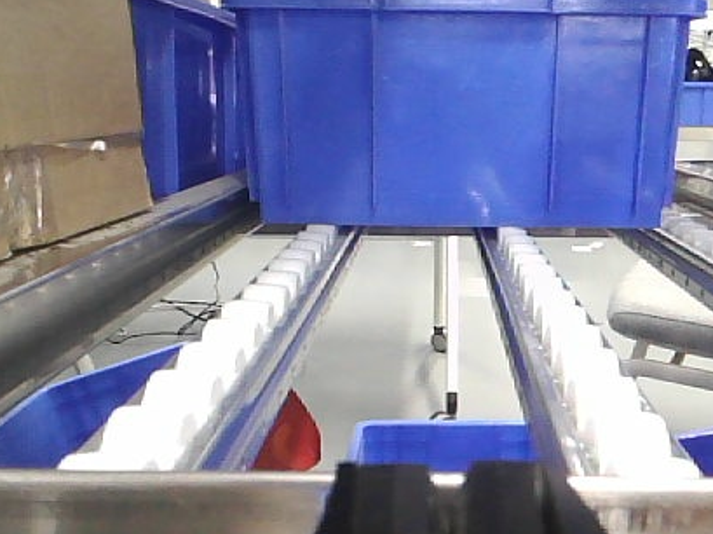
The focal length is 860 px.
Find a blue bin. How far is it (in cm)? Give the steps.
Location: (457, 105)
Endpoints: (244, 106), (680, 106)
Apparent span = 680 - 244 = 436 px
Real span: about 33.5 cm
Depth = focal length * real span / apparent span = 860 * 33.5 / 436 = 66.1 cm
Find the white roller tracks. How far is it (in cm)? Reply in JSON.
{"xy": [251, 346], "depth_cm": 38.3}
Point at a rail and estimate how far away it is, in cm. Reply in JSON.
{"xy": [187, 227], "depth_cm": 60.6}
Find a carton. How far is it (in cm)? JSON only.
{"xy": [4, 70], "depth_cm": 42.7}
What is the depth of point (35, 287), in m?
0.405
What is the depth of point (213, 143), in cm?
77.0
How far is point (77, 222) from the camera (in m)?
0.485
